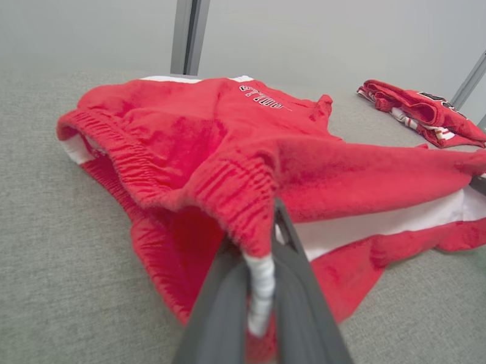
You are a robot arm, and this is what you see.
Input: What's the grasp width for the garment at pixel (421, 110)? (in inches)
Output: 2.3 inches
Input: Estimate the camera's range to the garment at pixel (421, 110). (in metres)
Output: 0.456 metres
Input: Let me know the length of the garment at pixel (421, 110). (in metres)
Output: 0.209 metres
